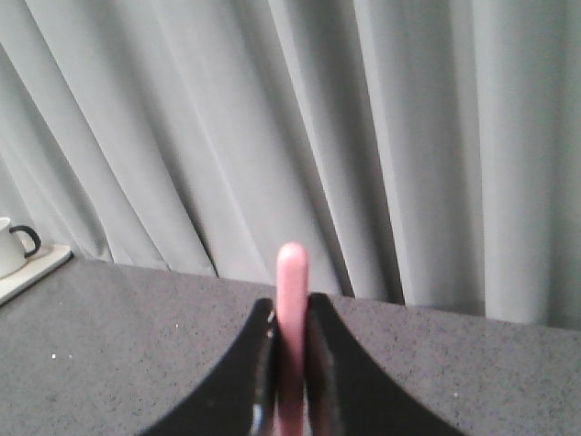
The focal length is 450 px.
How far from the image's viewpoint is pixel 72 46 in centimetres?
52.4

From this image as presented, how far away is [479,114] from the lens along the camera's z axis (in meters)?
0.370

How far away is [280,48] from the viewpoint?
1.439 feet

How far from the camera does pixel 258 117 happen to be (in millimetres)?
470

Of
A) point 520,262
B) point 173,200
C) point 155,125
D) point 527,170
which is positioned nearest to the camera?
point 527,170

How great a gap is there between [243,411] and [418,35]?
38.1 centimetres

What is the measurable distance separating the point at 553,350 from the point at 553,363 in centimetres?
1.6

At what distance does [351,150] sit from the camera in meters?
0.464

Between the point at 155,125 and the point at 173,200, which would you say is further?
the point at 173,200

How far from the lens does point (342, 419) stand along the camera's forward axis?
65 mm

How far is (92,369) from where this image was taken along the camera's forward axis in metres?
0.546

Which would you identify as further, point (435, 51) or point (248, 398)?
point (435, 51)

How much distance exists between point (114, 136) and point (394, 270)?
384mm

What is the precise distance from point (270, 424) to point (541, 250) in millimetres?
427

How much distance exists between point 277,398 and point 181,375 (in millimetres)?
467

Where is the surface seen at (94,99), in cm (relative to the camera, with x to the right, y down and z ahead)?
(-23.9, -14.5, 55.1)

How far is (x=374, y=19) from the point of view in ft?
1.216

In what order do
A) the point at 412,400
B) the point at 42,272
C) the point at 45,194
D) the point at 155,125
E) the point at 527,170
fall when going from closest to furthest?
1. the point at 412,400
2. the point at 527,170
3. the point at 155,125
4. the point at 45,194
5. the point at 42,272

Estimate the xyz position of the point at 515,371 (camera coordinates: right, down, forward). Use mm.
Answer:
(197, 134, 405)

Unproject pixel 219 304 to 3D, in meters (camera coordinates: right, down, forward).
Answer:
(-0.093, 0.113, 0.597)

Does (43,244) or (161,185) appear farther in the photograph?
(43,244)

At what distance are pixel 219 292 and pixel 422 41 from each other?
403 mm

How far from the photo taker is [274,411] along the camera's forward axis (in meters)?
0.067
